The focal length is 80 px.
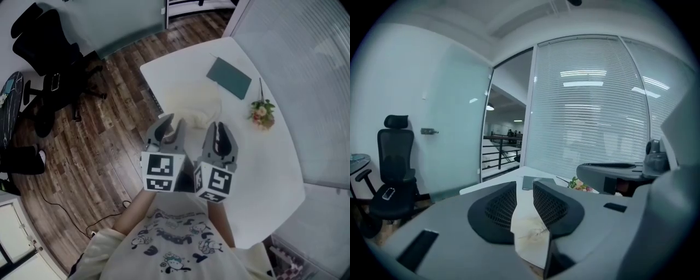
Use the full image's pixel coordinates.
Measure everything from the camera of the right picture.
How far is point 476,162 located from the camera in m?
1.344

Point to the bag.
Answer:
(528, 232)

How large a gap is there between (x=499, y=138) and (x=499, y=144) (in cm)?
19.3

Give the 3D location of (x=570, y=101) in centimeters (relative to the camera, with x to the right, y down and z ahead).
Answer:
(38.8, -33.0, 59.6)

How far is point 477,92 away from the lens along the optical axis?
1.158 m

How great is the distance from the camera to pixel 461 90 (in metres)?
0.928

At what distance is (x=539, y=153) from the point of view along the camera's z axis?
0.745 meters

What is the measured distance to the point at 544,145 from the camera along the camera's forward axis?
722 millimetres

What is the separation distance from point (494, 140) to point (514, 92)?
152.8cm

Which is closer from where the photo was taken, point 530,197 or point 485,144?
point 530,197

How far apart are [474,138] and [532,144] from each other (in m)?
1.031

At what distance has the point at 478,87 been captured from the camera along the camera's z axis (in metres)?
1.148

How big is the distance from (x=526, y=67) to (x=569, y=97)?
2.236 m

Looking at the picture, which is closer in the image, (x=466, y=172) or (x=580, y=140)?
(x=580, y=140)

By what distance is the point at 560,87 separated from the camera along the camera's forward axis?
634mm

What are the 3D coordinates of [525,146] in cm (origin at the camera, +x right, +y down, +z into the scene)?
(1.6, 5.9, 81.7)

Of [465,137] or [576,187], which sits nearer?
[576,187]

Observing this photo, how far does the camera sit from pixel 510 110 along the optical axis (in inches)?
126.68
